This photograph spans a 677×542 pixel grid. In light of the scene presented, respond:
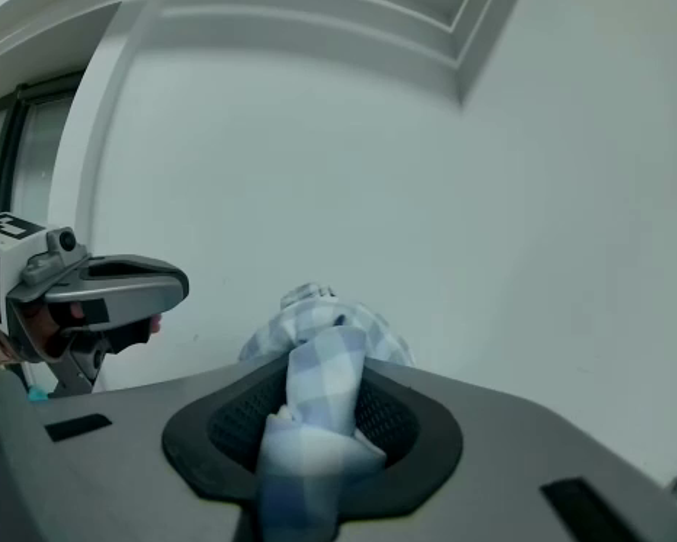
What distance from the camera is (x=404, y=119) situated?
477mm

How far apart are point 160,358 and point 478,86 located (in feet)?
3.567

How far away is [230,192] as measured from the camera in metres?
0.403

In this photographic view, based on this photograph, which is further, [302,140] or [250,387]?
[302,140]

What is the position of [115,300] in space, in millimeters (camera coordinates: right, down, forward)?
(-152, 25, 109)

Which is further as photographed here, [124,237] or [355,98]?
[355,98]

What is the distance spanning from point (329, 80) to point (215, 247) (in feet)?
1.562

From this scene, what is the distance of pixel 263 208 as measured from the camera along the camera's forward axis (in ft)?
1.402

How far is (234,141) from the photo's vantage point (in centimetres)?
38.6

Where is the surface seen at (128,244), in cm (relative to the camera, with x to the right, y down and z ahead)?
(-46.0, -4.5, 35.9)

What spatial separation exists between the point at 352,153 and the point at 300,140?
123 mm

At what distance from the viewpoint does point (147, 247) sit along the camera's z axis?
0.373 meters

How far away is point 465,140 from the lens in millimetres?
525

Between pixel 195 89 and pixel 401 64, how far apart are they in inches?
21.64

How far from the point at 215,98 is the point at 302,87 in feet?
0.670

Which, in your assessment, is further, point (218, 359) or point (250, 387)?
point (218, 359)

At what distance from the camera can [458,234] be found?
21.86 inches

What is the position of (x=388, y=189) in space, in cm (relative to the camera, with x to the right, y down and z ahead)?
(12.1, -19.0, 49.2)

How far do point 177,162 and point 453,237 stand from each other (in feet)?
2.282

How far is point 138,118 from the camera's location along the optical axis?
31.1 cm

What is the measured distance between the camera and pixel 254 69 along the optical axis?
363mm
